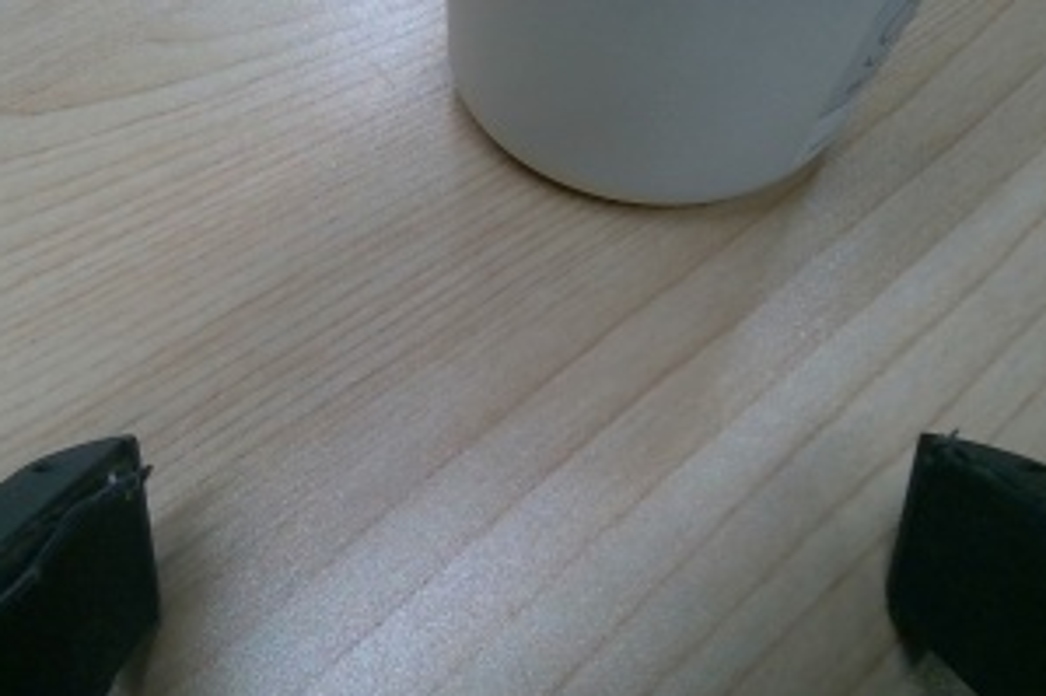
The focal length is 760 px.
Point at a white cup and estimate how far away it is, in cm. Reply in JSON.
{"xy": [666, 99], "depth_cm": 10.9}
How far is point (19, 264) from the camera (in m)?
0.124
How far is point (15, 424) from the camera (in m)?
0.112
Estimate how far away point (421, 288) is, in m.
0.124
